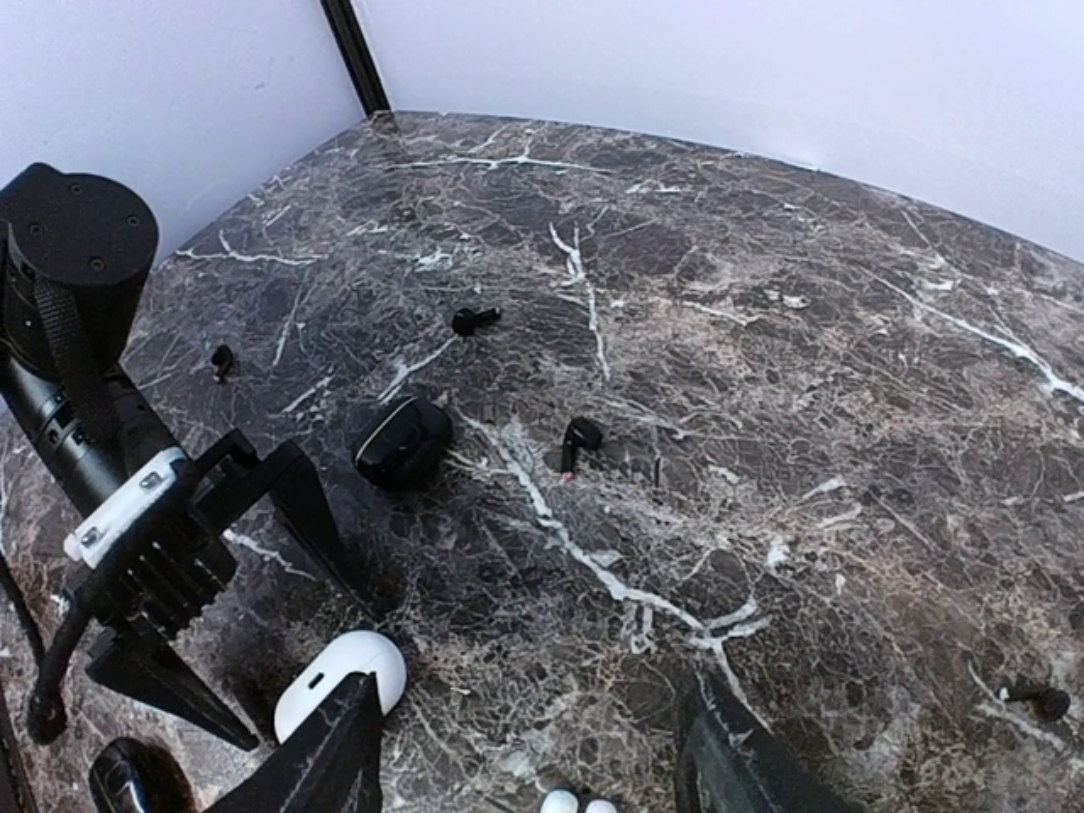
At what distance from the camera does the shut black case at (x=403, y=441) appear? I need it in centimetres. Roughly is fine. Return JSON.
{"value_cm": 29}

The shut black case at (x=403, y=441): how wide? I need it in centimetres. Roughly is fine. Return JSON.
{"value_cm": 5}

